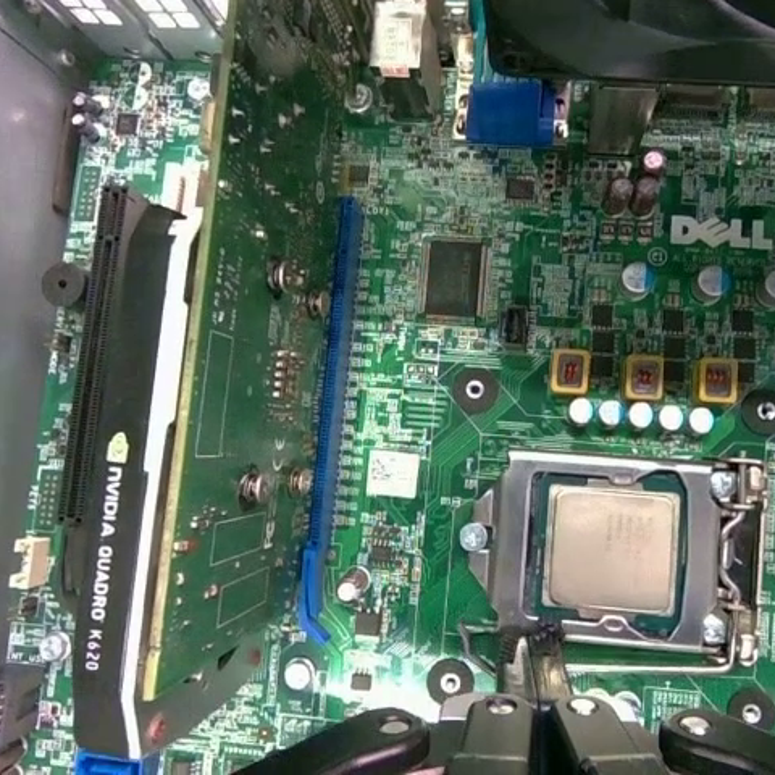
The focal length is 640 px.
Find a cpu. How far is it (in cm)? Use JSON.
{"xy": [612, 549], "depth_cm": 15.7}
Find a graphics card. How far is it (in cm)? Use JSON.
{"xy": [131, 485], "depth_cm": 9.9}
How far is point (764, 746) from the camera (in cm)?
9.2
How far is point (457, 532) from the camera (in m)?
0.166
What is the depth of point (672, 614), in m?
0.156
